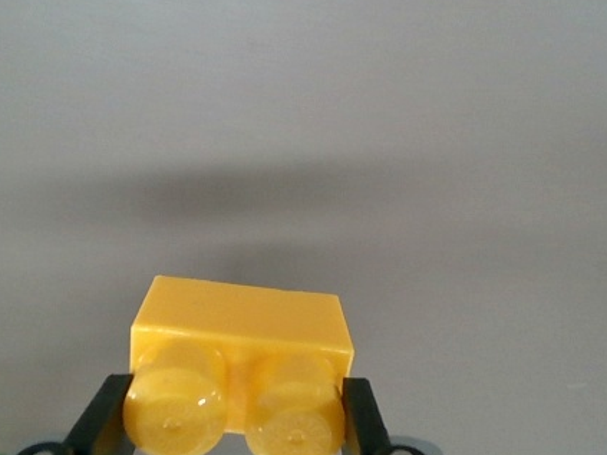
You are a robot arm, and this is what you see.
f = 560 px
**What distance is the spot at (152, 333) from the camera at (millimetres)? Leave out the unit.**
151

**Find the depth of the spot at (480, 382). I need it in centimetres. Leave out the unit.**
39

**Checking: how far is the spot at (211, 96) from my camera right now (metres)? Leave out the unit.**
0.31

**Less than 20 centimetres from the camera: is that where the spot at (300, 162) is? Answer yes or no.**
No.

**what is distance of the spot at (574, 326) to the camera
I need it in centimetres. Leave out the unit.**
39

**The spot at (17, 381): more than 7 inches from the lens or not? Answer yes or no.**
Yes.

